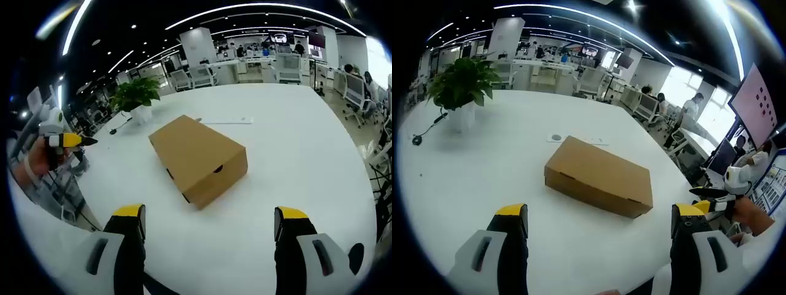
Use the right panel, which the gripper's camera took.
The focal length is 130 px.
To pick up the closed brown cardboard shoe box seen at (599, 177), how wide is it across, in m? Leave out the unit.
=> 0.166
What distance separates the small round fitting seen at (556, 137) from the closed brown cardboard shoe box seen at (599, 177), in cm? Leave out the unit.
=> 29.7
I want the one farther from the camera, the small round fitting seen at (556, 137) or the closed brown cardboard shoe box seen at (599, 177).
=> small round fitting
